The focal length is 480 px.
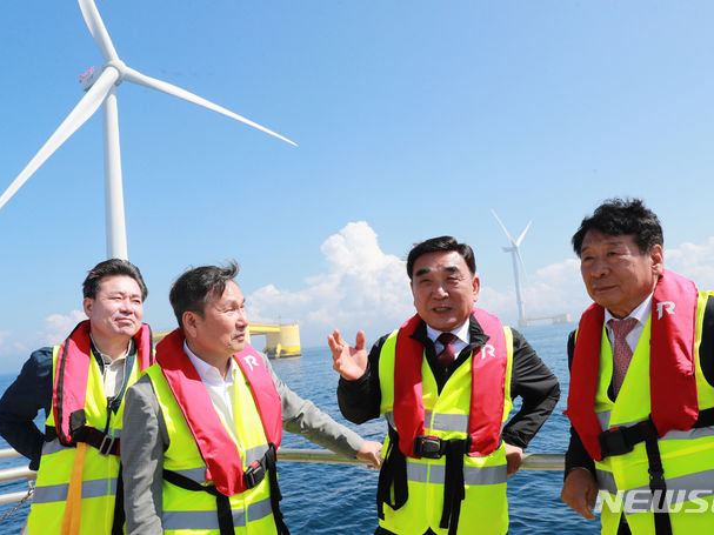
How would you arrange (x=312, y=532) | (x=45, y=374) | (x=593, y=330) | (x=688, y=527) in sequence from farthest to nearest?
1. (x=312, y=532)
2. (x=45, y=374)
3. (x=593, y=330)
4. (x=688, y=527)

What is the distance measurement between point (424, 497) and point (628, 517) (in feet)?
3.19

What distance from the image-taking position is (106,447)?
2901 millimetres

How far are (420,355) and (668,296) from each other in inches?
51.6

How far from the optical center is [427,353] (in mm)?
2935

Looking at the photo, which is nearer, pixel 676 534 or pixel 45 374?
pixel 676 534

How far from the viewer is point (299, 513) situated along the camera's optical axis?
10893 mm

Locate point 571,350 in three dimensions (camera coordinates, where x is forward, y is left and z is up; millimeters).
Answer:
(2901, -1274, -500)

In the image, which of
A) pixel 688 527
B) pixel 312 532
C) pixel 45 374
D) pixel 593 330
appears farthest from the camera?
pixel 312 532

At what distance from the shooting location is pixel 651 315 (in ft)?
7.89

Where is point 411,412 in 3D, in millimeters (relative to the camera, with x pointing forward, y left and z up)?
(2717, -303, -816)

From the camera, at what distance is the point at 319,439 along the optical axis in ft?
10.7

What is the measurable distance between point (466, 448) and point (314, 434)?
108 cm

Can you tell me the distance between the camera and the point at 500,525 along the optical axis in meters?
2.64

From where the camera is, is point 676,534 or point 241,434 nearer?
point 676,534

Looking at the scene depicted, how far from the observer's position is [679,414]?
2.16 metres

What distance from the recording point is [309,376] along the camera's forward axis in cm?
5919

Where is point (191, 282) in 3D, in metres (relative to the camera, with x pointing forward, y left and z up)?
(2.75, 0.96, -0.09)

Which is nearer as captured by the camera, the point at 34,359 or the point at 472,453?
the point at 472,453

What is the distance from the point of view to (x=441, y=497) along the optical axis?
2.59 metres

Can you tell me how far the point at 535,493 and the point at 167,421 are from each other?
10643 mm

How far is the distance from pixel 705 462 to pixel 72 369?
3.49 metres

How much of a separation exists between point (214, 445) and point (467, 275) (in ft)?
5.64
